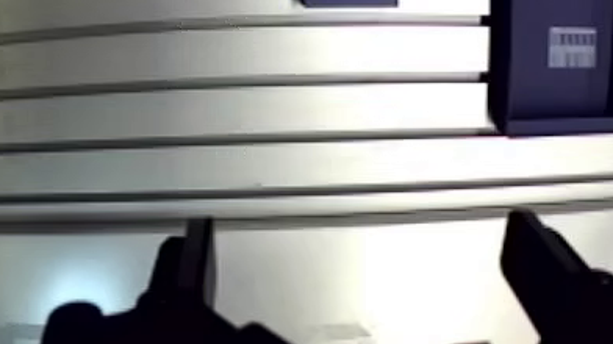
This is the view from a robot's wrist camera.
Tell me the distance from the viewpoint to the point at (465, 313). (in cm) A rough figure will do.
It's 58 centimeters away.
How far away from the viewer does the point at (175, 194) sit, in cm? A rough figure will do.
Somewhere near 52 centimeters.
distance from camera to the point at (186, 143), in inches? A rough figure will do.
It's about 20 inches away.
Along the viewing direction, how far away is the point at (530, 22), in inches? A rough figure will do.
I'd estimate 19 inches.
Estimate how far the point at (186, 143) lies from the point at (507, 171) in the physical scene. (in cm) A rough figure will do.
Roughly 29 centimeters in a straight line.
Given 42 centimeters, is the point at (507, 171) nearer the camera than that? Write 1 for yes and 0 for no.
0
